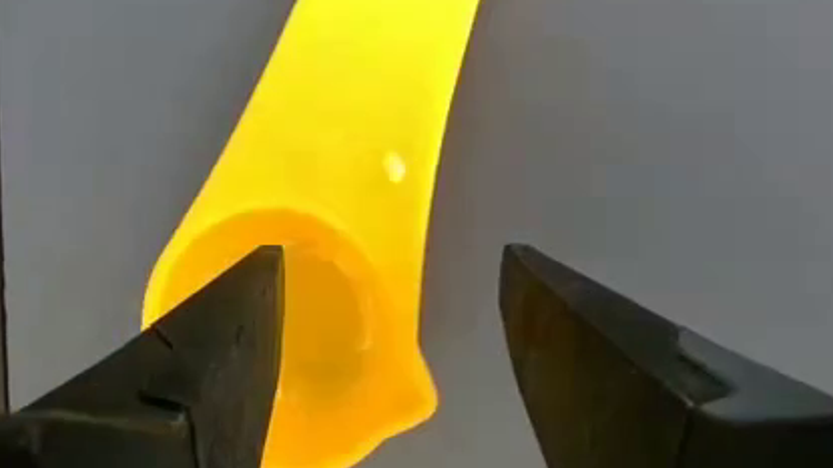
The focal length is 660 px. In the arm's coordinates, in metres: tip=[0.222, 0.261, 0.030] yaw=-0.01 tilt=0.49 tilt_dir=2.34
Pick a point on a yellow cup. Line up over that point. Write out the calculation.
Yellow cup: pixel (332, 215)
Where the gripper would land: (411, 282)
Offset right in the picture ≈ -0.009 m
Offset up in the picture ≈ 0.012 m
Picture right, in the arm's axes = (cos(yaw), sin(yaw)) = (cos(-0.01), sin(-0.01)) = (1.000, -0.010)
Picture up, in the arm's axes = (-sin(yaw), cos(yaw)) = (0.010, 1.000)
Move = offset right * picture right + offset up * picture up = -0.009 * (1.000, -0.010) + 0.012 * (0.010, 1.000) = (-0.009, 0.012) m
New position = tip + move = (0.222, 0.261) + (-0.009, 0.012) = (0.213, 0.273) m
Distance to move = sqrt((-0.009)^2 + 0.012^2) = 0.015 m
Lined up before the move (within 0.02 m)? 0.015 < 0.02, so yes
